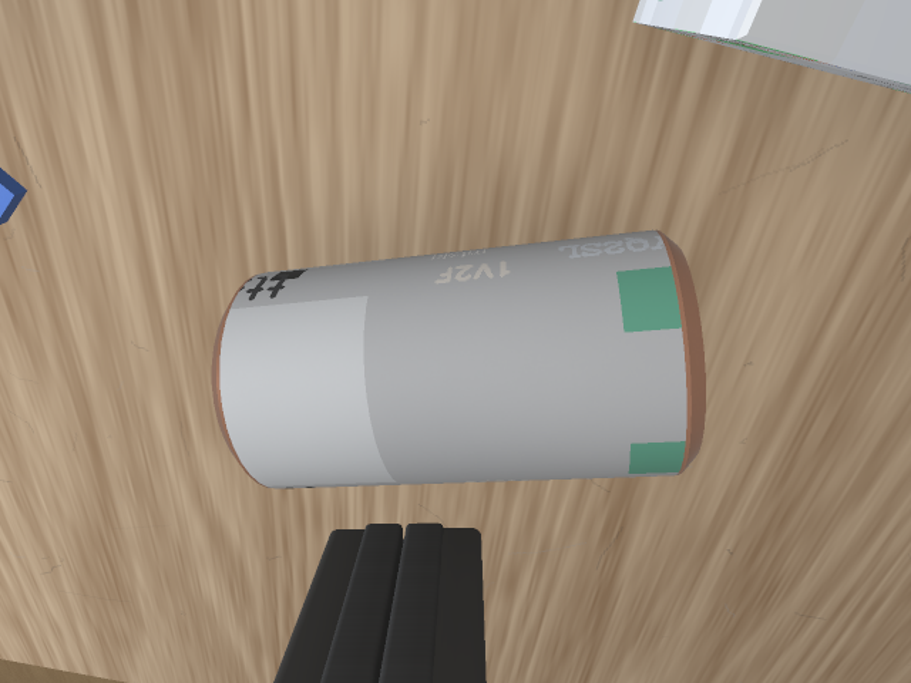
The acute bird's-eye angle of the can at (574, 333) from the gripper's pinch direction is 7°.
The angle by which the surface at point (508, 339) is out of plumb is 49°.
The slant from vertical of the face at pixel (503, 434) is 90°.
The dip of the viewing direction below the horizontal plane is 59°.
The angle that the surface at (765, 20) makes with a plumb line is 90°.
